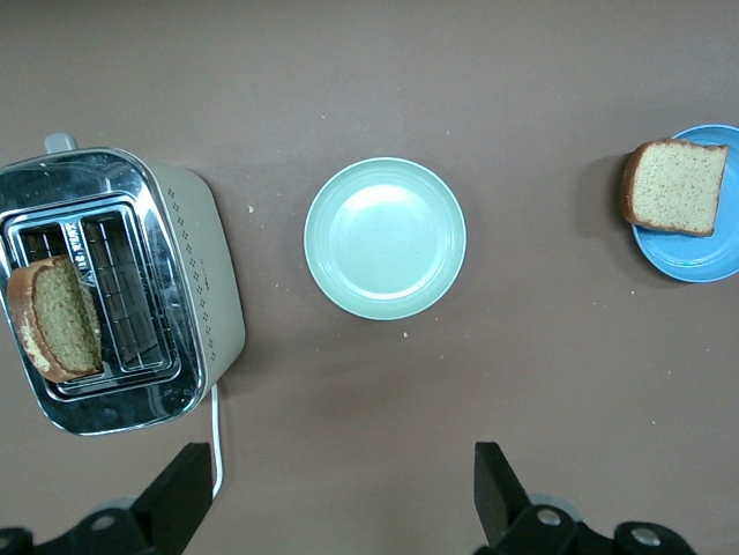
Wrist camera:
How far should the end effector advance along its axis to be level with the toaster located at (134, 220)? Give it in inches. Tell me briefly. Close to 8.8 in.
Can you tell me the distance from the gripper's fingers to the pale mint-green plate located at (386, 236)? Give it in inches. Tell me briefly. My estimate: 16.6 in.
Looking at the image, is the toaster situated on the gripper's left or right? Answer in a sentence. Pretty sure it's left.
